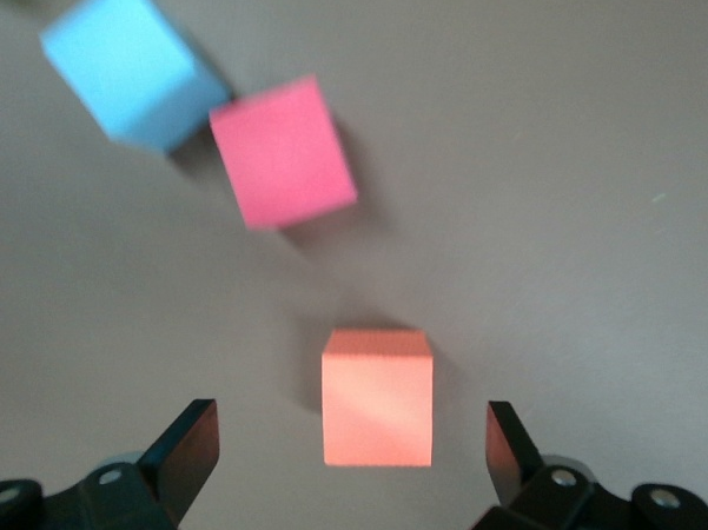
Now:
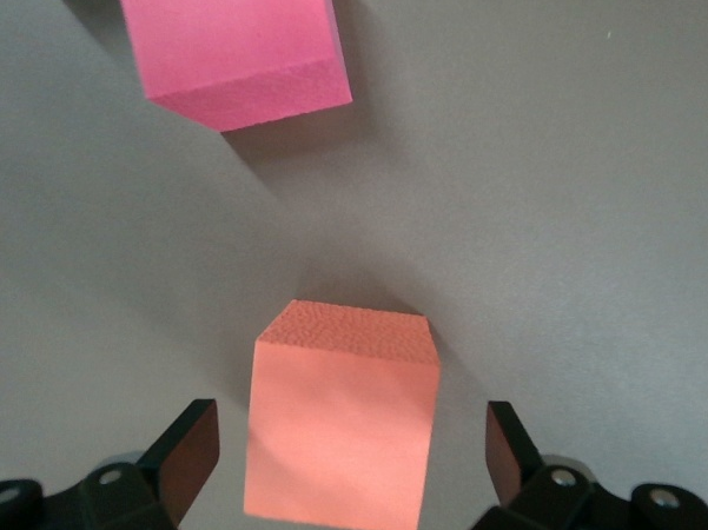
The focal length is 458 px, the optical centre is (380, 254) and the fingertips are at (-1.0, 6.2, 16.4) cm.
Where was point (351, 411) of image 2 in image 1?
[383, 392]
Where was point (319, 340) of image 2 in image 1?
[359, 352]
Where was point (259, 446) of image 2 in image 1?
[331, 421]
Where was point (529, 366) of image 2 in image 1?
[509, 364]
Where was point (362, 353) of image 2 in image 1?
[385, 357]
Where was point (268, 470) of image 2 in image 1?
[337, 435]
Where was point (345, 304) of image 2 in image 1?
[368, 327]
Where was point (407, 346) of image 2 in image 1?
[411, 350]
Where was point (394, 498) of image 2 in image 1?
[414, 445]
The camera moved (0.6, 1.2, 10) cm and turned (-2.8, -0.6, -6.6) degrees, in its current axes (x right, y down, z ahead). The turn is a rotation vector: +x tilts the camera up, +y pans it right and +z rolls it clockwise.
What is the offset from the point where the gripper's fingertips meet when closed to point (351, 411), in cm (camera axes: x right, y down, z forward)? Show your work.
Same point in image 1: (383, 392)
Lens distortion: small
With the camera's turn undone = (383, 392) rotated by (2.8, 0.6, 6.6) degrees = (373, 368)
Parallax in y = 368 - 411 = -43 px
Pixels from centre = 368 - 254 = 114 px
Depth = (focal length * move down - pixels from centre * move ahead) / parallax = (458 * 1.2 - 114 * 10) / (-43) = (549.6 - 1140) / (-43) = -590.4 / (-43) = 13.7 cm
Right of the camera = (x - centre x) * depth / focal length = (351 - 380) * 13.7 / 458 = -0.9 cm
Down from the camera = (y - centre y) * depth / focal length = (411 - 254) * 13.7 / 458 = 4.7 cm
Offset = (right, down, depth) - fingertips = (-0.9, 4.7, 13.7) - (-1.0, 6.2, 16.4) = (0.1, -1.5, -2.7) cm
If I closed now, would that point be between the fingertips? maybe
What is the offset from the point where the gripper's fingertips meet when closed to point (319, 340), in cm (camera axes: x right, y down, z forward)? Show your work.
Same point in image 1: (359, 352)
Lens distortion: small
With the camera's turn undone = (359, 352) rotated by (2.8, 0.6, 6.6) degrees = (354, 326)
Parallax in x = 354 - 319 = 35 px
Pixels from centre = 354 - 380 = -26 px
Depth = (focal length * move right - pixels from centre * move ahead) / parallax = (458 * 0.6 - (-26) * 10) / 35 = (274.8 - (-260)) / 35 = 534.8 / 35 = 15.3 cm
Right of the camera = (x - centre x) * depth / focal length = (319 - 380) * 15.3 / 458 = -2.0 cm
Down from the camera = (y - centre y) * depth / focal length = (340 - 254) * 15.3 / 458 = 2.9 cm
Offset = (right, down, depth) - fingertips = (-2.0, 2.9, 15.3) - (-1.0, 6.2, 16.4) = (-1.0, -3.3, -1.1) cm
If I closed now, would that point be between the fingertips? no
